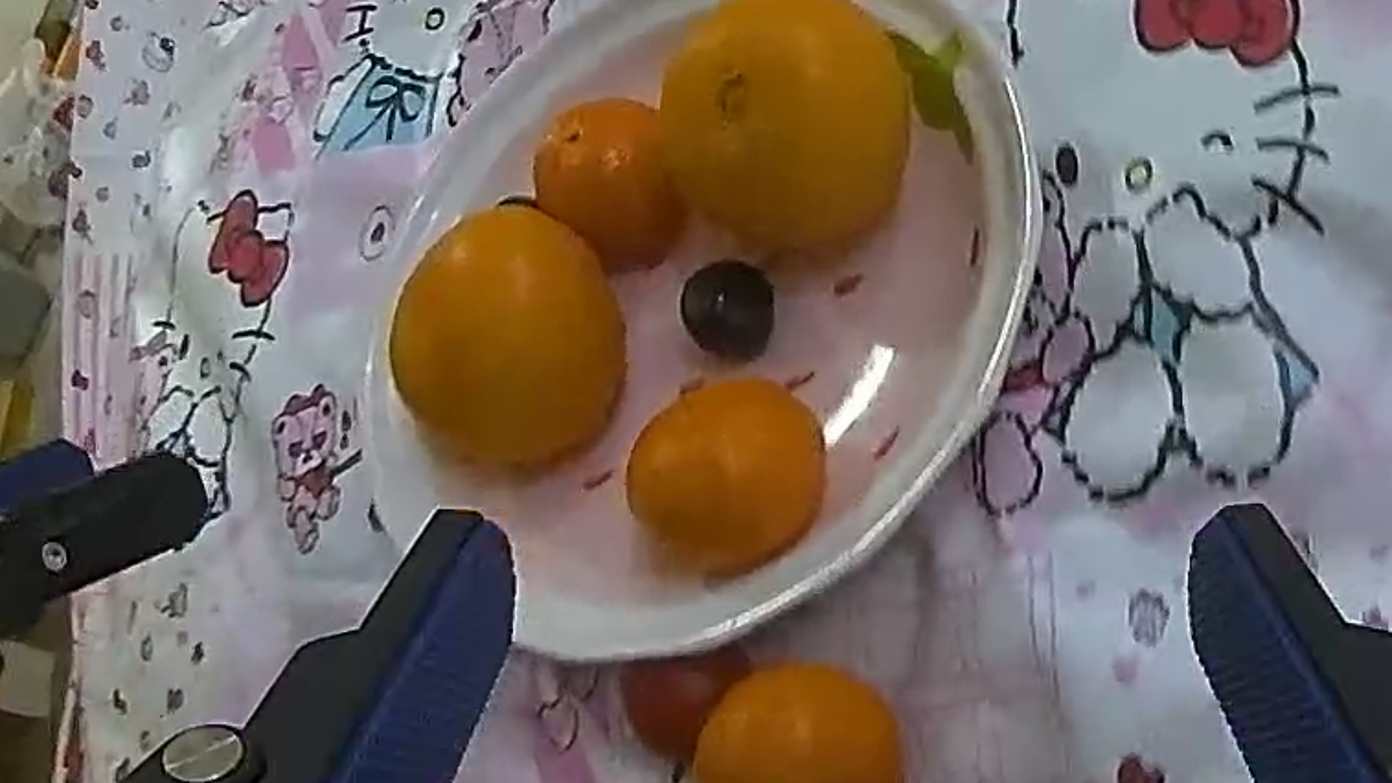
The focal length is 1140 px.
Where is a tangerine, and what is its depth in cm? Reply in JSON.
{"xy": [787, 116], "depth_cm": 25.1}
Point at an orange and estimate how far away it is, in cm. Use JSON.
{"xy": [502, 340], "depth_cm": 25.8}
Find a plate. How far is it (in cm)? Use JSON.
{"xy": [890, 331], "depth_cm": 26.5}
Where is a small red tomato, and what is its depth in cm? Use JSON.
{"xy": [666, 697], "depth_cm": 22.5}
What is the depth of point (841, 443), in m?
0.256
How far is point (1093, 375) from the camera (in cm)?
22.9
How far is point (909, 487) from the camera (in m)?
0.218
